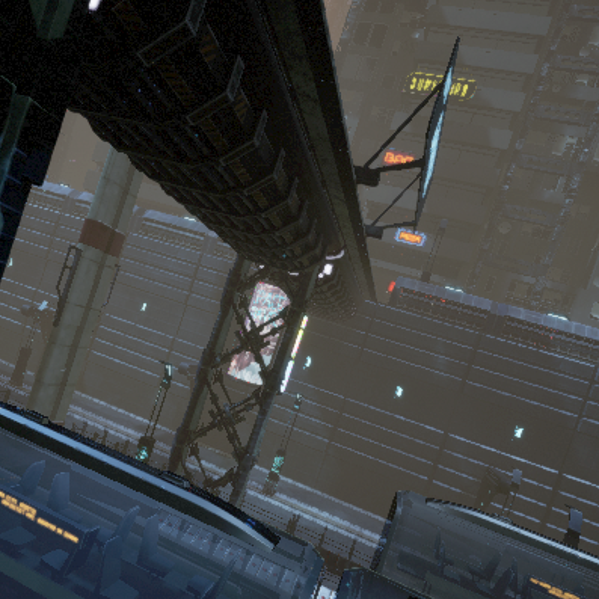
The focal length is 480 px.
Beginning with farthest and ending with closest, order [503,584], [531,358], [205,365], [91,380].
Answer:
[91,380] → [531,358] → [205,365] → [503,584]

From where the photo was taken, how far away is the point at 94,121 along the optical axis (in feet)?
25.8

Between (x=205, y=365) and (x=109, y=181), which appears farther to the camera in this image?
(x=109, y=181)

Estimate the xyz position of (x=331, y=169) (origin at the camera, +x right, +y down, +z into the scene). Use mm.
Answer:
(707, -3083, 12237)

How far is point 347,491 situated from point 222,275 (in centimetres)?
1578

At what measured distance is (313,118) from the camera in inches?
393

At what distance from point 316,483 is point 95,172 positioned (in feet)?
125

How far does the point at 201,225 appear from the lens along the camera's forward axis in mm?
33907

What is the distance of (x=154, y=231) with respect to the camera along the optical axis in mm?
34000

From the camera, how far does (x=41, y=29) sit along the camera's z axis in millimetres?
4338

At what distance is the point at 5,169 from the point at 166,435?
27.5 meters

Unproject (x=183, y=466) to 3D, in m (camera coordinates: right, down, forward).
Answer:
(-4.24, 6.12, 16.72)

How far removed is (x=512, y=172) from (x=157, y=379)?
31380mm

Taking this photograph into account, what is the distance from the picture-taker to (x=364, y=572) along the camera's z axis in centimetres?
1763

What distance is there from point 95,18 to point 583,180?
150 ft

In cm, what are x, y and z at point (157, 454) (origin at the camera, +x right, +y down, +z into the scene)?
(-766, 840, 2466)

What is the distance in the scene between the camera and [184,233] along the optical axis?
110ft

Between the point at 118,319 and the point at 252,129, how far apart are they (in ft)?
91.7

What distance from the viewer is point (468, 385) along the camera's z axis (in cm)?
2814

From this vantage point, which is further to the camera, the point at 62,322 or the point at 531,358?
the point at 531,358

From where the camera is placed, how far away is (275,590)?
14283mm

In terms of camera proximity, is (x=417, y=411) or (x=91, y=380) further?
(x=91, y=380)

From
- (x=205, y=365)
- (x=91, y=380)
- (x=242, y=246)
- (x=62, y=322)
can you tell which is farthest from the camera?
(x=91, y=380)
